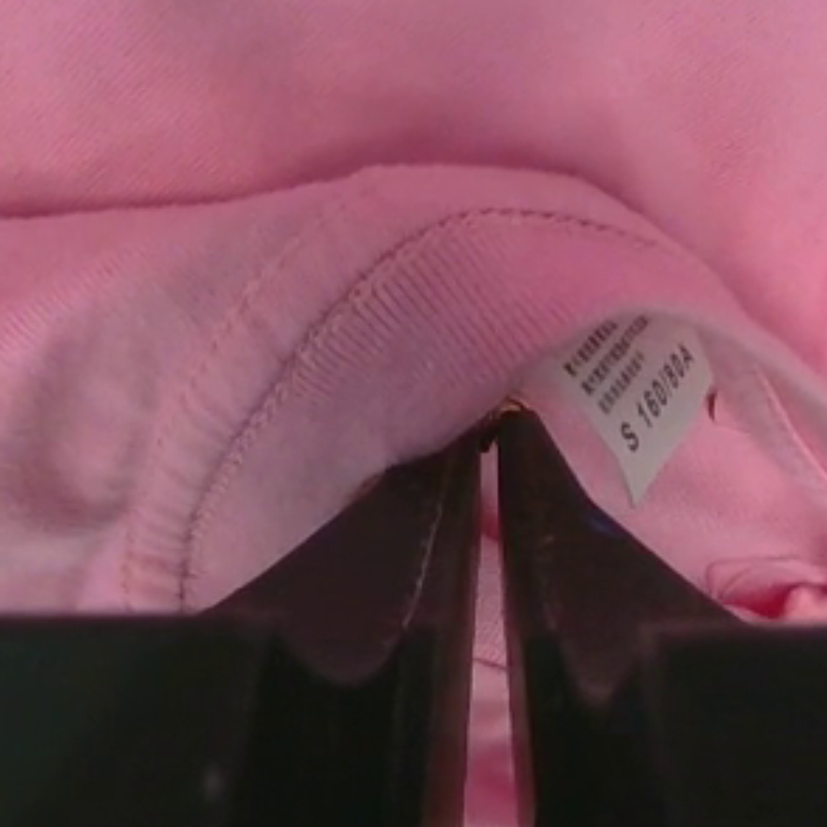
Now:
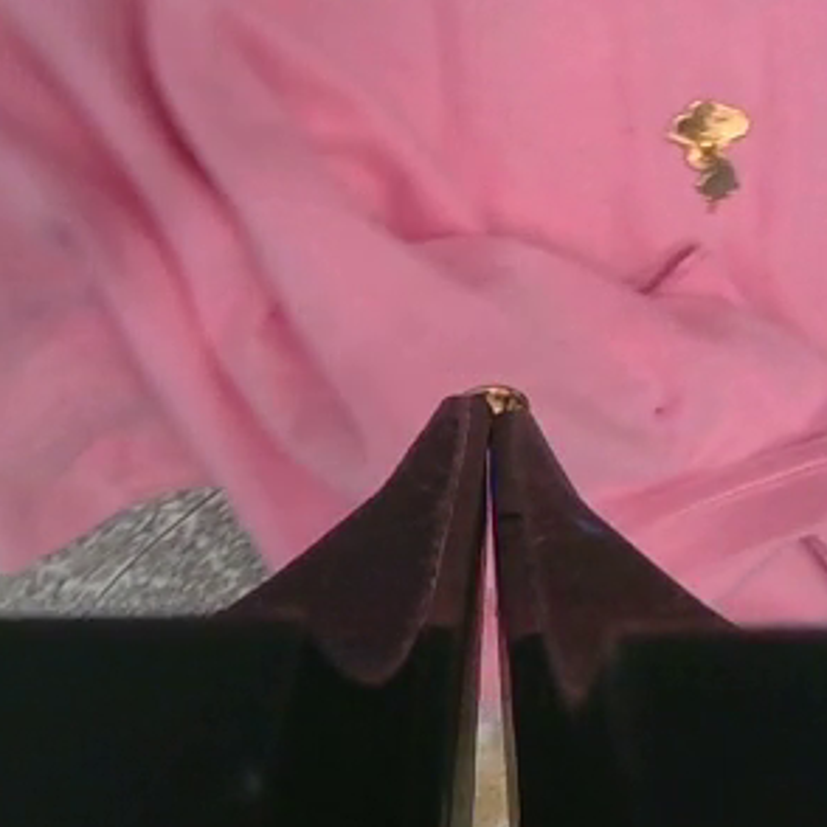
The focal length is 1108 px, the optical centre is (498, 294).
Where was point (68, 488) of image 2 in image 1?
out of view
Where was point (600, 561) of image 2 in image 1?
on the gripper
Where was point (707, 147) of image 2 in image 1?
hidden
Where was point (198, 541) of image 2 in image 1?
out of view
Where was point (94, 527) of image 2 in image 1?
out of view
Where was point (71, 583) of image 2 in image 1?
out of view
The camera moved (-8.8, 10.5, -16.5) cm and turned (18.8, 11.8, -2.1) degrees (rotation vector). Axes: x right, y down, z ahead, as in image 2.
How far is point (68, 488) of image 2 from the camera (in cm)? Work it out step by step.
Same point in image 1: out of view, so can't triangulate
Estimated depth ≈ 29.5 cm
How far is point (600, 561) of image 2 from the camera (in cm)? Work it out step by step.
Same point in image 1: it moves with the camera, so can't triangulate
Estimated depth ≈ 9.1 cm
